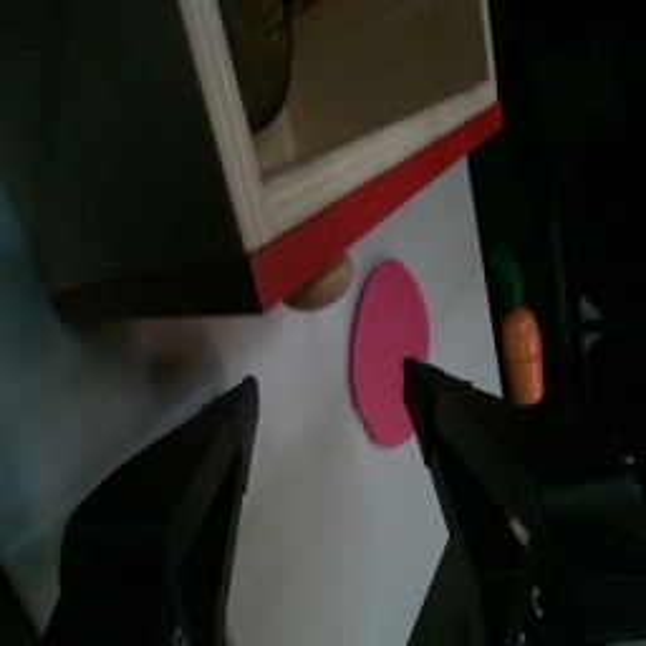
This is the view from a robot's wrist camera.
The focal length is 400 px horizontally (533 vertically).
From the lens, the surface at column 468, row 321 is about 33.0cm away.
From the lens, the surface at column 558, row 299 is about 56.2cm away.
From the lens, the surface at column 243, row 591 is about 15.3cm away.
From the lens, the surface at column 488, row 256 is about 37.2cm away.
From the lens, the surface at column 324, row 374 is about 19.1cm away.
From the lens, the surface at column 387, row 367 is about 22.5cm away.
